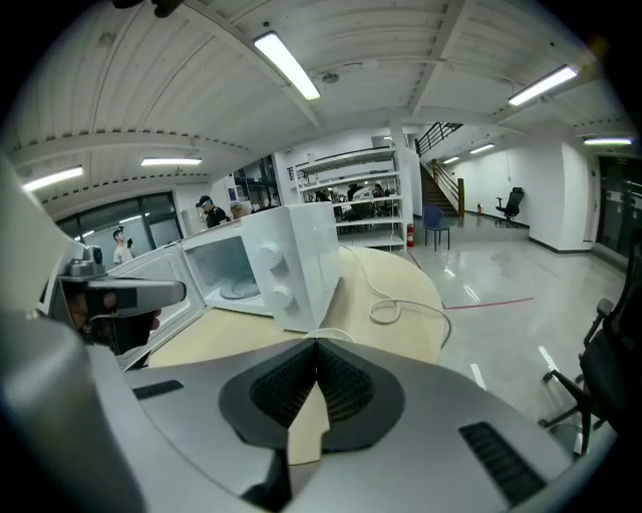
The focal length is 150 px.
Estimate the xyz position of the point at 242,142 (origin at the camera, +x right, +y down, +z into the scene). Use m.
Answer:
(-1.756, -2.830, 2.754)

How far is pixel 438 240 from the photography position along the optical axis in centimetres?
273.8

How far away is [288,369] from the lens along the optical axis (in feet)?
0.25

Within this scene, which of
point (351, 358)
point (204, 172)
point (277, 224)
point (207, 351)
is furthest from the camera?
point (204, 172)

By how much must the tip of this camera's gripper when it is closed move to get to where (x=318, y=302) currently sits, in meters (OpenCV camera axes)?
(0.008, 0.024, 0.196)

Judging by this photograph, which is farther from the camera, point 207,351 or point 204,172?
point 204,172

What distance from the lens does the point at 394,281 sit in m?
0.45

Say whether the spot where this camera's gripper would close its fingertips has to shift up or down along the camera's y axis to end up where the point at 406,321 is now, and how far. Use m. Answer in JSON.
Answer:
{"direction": "down", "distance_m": 0.072}

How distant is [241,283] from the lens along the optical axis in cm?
52.3

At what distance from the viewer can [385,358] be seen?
0.233ft

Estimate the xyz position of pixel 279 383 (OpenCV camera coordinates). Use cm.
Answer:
(-2.0, 6.4, 6.7)

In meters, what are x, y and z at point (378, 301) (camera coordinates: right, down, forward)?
(0.159, 0.097, 0.374)

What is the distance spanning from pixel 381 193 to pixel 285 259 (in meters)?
3.12

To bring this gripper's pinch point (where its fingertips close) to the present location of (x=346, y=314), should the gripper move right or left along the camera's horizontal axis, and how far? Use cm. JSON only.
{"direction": "right", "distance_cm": 7.8}

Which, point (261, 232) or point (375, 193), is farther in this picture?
point (375, 193)

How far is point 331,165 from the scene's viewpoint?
9.173 ft

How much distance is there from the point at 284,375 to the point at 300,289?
18.5 cm

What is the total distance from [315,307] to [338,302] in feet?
0.46

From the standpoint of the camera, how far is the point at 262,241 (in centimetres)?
24.0

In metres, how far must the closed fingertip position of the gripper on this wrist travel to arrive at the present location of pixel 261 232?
0.18

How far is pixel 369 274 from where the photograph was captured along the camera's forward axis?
525 mm

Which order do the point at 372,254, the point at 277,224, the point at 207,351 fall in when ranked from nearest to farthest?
the point at 277,224, the point at 207,351, the point at 372,254

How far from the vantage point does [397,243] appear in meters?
2.74

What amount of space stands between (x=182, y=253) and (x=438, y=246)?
139.50 inches

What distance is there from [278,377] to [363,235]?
11.929 feet

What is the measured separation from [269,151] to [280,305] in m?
4.25

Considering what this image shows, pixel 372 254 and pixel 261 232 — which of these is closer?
pixel 261 232
